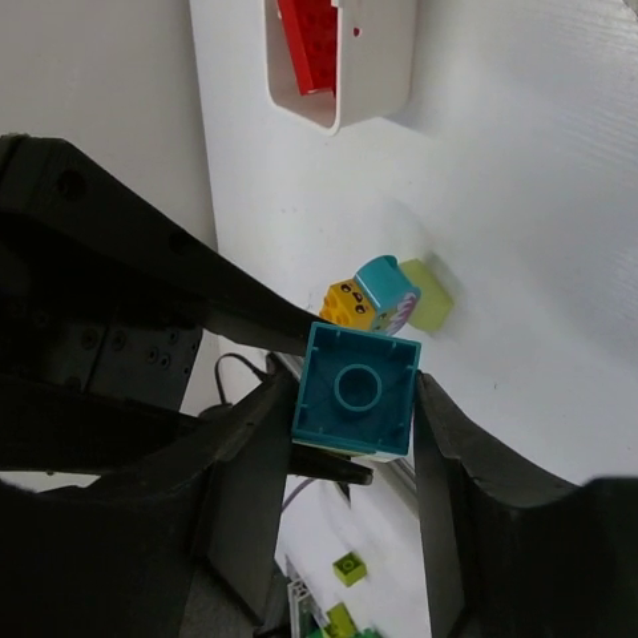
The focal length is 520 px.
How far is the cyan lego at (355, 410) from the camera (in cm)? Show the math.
Physical span ≈ 3.3 cm
Edges: (347, 453), (370, 333)
Span in the image = √((370 - 347)² + (453 - 333)²) = 122 px
Depth = focal length · physical span / span in the image = 520 · 3.3 / 122 = 14.1 cm
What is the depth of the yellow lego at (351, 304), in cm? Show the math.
Physical span ≈ 3.5 cm
Edges: (326, 295), (374, 313)
Span in the image = √((374 - 326)² + (313 - 295)²) = 51 px
Depth = focal length · physical span / span in the image = 520 · 3.5 / 51 = 35.7 cm
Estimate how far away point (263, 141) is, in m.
0.540
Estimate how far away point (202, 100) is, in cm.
64.8
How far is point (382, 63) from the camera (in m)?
0.314
